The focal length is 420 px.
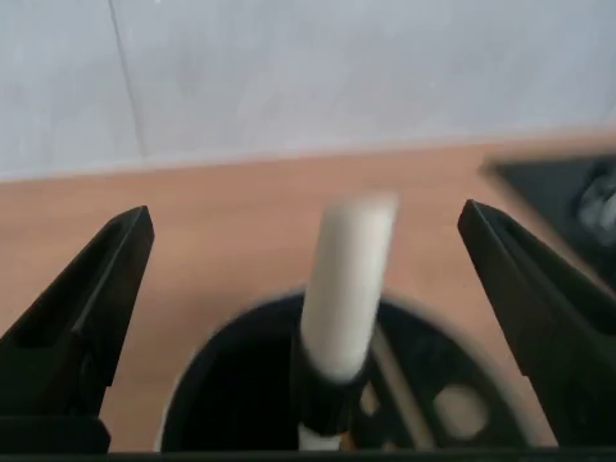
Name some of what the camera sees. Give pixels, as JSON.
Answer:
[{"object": "white-handled utensil", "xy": [345, 277]}]

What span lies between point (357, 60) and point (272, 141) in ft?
0.576

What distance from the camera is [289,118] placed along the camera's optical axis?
650 millimetres

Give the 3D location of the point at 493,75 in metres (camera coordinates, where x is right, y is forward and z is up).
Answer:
(0.301, 0.693, 0.254)

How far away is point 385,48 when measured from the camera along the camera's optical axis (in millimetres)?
611

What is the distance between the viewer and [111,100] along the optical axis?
1.831 feet

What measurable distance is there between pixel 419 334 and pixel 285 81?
0.492 m

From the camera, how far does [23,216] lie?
0.498 m

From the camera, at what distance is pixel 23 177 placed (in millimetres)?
556

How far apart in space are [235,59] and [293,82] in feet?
0.301

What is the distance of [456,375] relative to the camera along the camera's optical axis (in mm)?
189

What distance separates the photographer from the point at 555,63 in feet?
2.324

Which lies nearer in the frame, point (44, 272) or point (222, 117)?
point (44, 272)

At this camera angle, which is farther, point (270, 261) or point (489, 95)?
point (489, 95)

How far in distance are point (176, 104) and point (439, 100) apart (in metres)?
0.423

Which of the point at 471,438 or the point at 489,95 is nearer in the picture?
the point at 471,438

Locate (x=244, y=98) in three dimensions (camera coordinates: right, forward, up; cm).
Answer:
(-9.4, 60.7, 19.6)

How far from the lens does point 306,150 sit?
694mm
